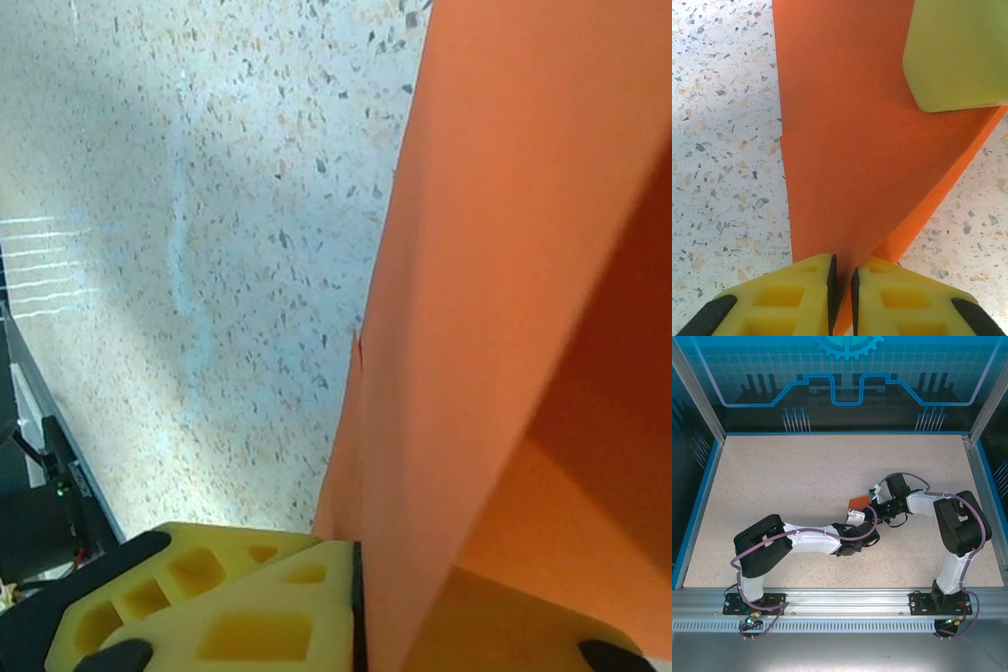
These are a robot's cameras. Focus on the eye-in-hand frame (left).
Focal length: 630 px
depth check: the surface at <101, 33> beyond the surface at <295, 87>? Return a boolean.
true
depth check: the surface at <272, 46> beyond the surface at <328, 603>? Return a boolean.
true
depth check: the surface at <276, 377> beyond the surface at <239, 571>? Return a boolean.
true
